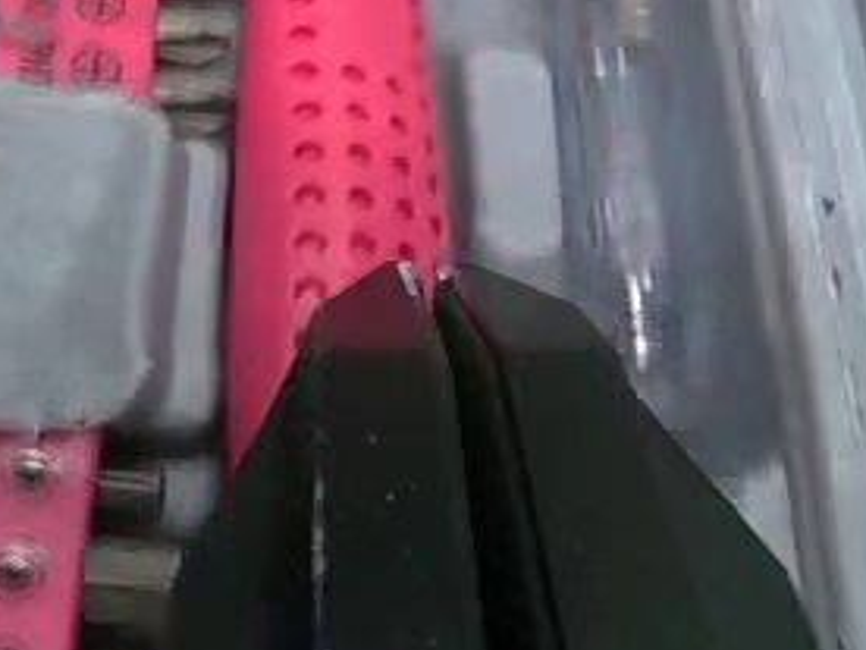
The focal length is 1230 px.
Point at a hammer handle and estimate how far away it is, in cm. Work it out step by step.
Position in the image: (327, 42)
Opposite edges: (235, 99), (439, 104)
Apparent size = sqrt((439 - 235)^2 + (104 - 99)^2) = 204 px
True size ≈ 2.1 cm
Depth = focal length * true size / apparent size = 1230 * 2.1 / 204 = 12.7 cm
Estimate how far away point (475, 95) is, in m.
0.130
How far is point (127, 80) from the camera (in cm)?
11.5
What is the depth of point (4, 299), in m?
0.102
